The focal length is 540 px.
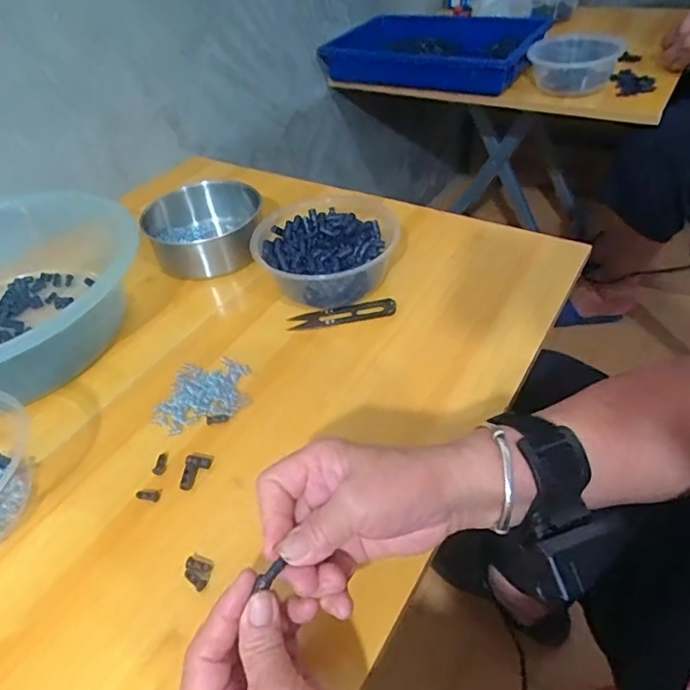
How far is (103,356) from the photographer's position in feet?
1.620

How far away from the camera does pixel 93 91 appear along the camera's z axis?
2.044 feet

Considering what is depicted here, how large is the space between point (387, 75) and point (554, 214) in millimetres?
605

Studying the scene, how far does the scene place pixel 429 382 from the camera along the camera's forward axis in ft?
1.431

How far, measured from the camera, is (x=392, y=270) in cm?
52.4

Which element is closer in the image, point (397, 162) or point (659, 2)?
point (659, 2)

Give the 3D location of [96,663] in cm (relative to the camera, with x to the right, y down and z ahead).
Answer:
(-14.2, 18.1, 31.3)

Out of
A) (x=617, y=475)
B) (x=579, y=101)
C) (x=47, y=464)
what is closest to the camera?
(x=617, y=475)

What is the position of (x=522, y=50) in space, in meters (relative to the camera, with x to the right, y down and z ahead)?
(0.257, -0.426, 0.762)

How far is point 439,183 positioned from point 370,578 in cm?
100.4

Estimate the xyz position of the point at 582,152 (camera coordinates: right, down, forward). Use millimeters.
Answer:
(482, -392, 1075)

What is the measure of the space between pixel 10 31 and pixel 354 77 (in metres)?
0.487

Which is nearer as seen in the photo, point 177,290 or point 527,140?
point 177,290

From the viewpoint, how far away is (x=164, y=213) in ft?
1.857

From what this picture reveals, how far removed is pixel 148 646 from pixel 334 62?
81.9cm

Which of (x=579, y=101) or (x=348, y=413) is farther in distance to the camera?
(x=579, y=101)

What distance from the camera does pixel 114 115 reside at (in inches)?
25.65

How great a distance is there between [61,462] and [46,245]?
26.4cm

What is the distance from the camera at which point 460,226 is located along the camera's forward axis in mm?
565

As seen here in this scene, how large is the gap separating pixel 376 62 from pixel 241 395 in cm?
59.8

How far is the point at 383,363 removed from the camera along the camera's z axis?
451 mm

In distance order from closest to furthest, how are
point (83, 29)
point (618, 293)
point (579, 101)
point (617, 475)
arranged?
point (617, 475), point (83, 29), point (579, 101), point (618, 293)

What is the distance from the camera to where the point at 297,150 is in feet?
3.131
